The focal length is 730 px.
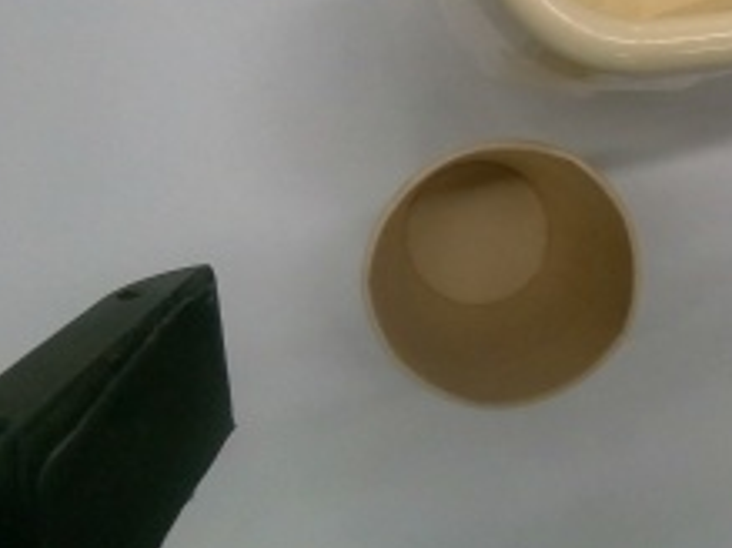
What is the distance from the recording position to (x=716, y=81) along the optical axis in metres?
0.247

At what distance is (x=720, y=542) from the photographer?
29.2 cm

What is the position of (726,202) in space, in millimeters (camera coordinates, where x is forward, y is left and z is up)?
(257, -137, 27)

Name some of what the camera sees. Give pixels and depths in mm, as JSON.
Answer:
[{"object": "cup", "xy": [499, 272], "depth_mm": 266}]

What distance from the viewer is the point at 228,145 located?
263 millimetres

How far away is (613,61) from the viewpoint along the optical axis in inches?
4.51

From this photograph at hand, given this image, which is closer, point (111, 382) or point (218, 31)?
point (111, 382)

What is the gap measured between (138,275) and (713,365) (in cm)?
22.1

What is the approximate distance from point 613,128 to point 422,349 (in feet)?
0.365

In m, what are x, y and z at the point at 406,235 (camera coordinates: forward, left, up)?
(0.265, -0.016, 0.014)

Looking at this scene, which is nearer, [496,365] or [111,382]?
[111,382]

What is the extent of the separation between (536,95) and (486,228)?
5.2cm

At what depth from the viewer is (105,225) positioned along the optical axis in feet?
0.895

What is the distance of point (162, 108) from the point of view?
0.859 feet

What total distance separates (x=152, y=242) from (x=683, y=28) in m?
0.207

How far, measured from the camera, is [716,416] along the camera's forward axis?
0.279 meters

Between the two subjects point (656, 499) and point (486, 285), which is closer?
point (486, 285)

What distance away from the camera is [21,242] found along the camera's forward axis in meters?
0.276
